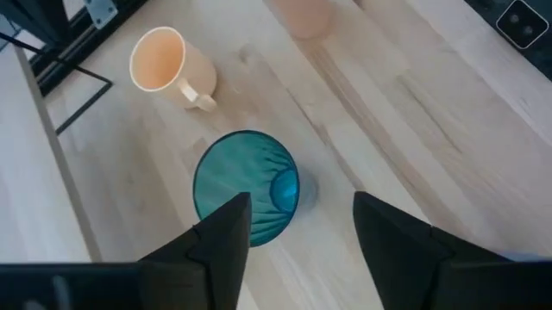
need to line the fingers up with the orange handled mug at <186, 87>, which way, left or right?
With the gripper as reference, the orange handled mug at <186, 87> sits to the left.
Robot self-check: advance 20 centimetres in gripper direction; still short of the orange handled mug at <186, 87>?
yep
